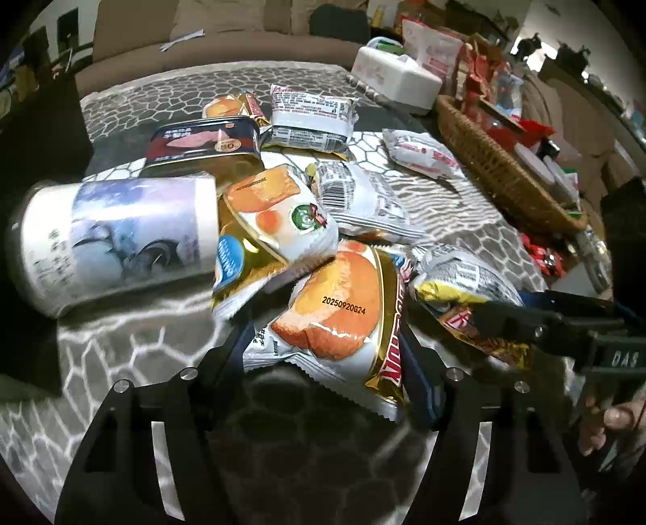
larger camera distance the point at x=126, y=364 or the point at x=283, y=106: The point at x=283, y=106
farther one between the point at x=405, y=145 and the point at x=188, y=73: The point at x=188, y=73
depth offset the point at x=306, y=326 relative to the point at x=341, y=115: -108 mm
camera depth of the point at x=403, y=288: 126 mm
